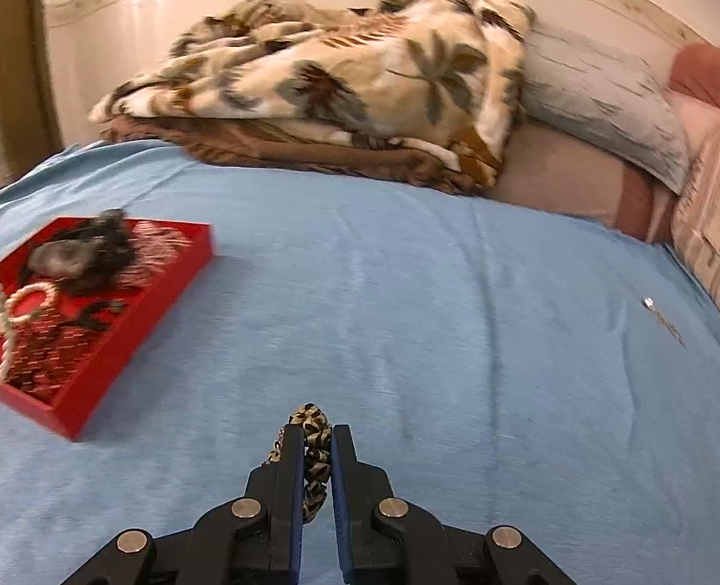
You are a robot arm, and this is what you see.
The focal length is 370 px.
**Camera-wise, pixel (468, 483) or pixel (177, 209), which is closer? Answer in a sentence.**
Between pixel (468, 483) and pixel (177, 209), the one more in the foreground is pixel (468, 483).

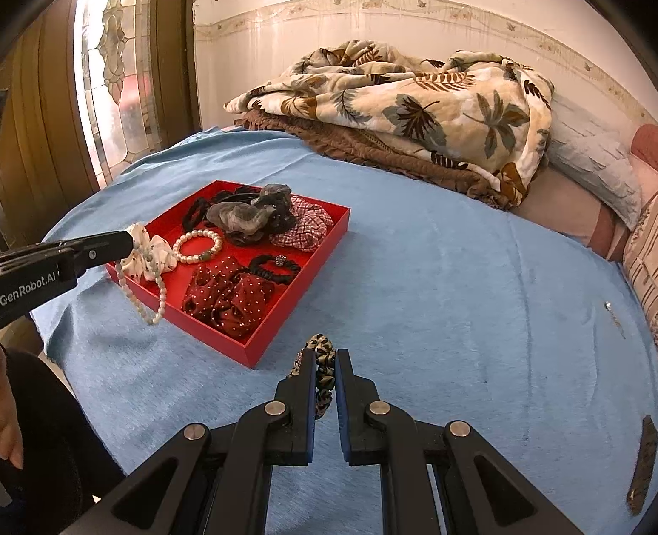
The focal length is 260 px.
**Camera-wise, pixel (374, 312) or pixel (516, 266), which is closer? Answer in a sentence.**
Between pixel (374, 312) and pixel (516, 266), the one more in the foreground is pixel (374, 312).

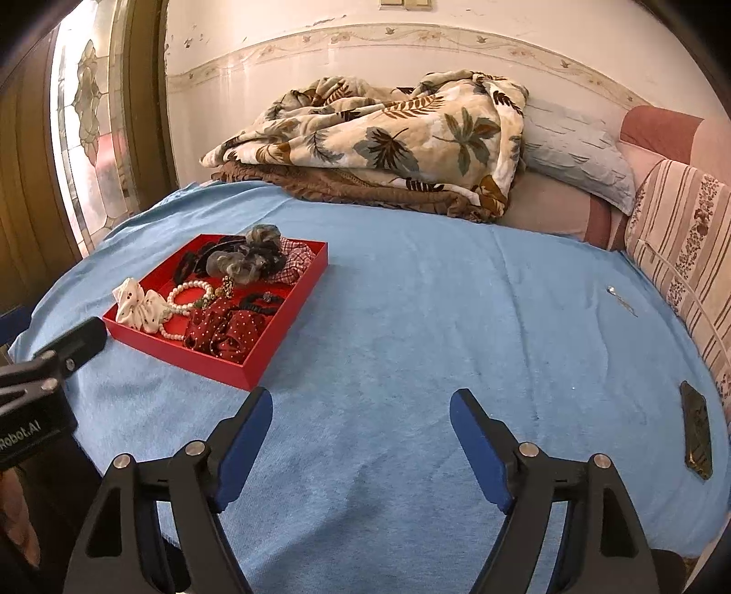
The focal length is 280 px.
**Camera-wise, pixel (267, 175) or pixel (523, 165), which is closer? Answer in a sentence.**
Between pixel (267, 175) and pixel (523, 165), the one more in the foreground is pixel (523, 165).

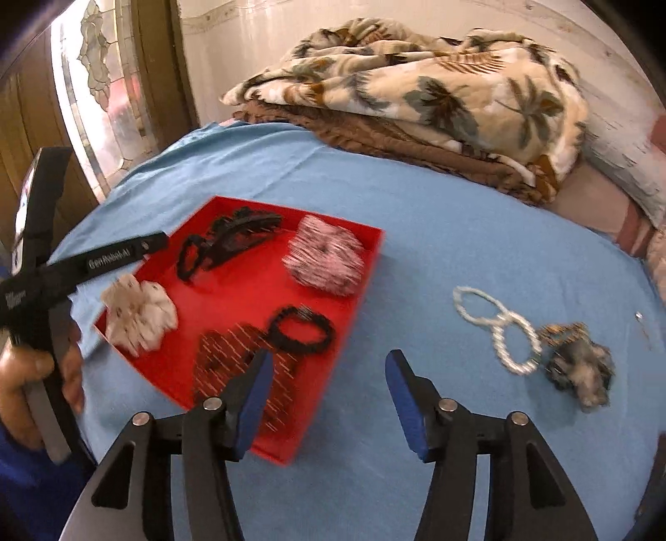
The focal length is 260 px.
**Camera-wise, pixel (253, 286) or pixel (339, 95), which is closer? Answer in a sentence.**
Between pixel (253, 286) and pixel (339, 95), the one more in the foreground is pixel (253, 286).

